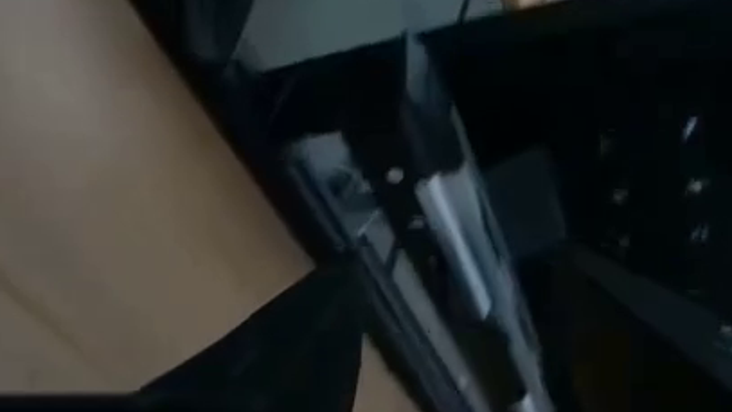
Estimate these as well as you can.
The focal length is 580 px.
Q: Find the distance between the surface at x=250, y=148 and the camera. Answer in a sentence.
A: Its depth is about 263 mm.
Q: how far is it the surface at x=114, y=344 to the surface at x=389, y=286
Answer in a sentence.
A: It comes to 175 mm.
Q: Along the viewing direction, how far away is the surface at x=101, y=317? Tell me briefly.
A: 198 mm.
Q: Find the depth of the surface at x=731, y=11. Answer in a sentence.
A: The depth is 185 mm.
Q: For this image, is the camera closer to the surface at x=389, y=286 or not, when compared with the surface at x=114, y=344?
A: no
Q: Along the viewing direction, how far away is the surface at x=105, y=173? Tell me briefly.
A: Roughly 203 mm from the viewpoint.
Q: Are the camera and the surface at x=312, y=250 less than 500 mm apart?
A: yes
